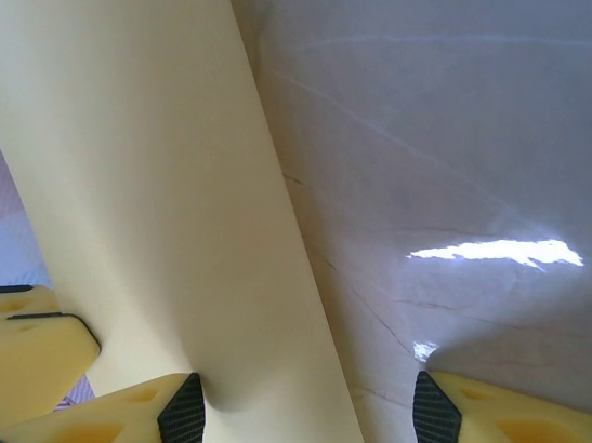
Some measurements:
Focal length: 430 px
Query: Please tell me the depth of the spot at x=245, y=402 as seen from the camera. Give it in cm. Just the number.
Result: 10
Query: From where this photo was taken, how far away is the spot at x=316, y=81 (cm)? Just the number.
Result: 7
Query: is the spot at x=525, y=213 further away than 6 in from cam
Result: No
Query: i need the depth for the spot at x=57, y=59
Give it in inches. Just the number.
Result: 4
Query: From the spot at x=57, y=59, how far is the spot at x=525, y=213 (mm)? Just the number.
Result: 94
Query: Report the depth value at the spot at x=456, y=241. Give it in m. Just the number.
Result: 0.07
